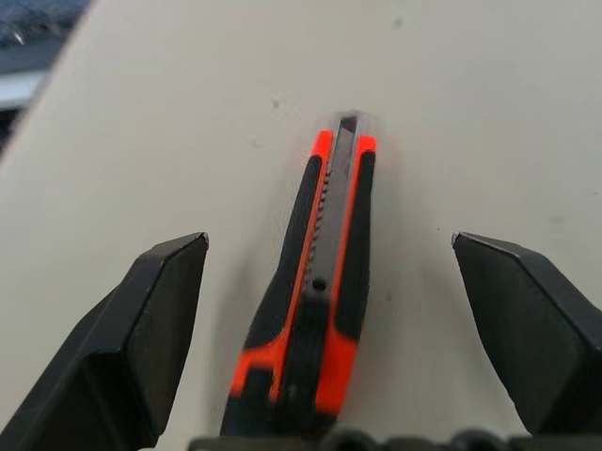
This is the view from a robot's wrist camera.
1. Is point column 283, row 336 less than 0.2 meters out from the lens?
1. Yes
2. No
1
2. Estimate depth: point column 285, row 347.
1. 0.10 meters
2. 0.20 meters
1
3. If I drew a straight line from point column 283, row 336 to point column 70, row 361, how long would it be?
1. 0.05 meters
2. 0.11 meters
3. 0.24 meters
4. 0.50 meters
1
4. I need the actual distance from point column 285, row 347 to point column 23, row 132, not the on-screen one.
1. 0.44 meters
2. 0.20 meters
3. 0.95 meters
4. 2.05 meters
2
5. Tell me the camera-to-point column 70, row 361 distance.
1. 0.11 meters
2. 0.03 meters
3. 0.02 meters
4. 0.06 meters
4
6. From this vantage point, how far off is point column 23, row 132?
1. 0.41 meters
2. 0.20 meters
2
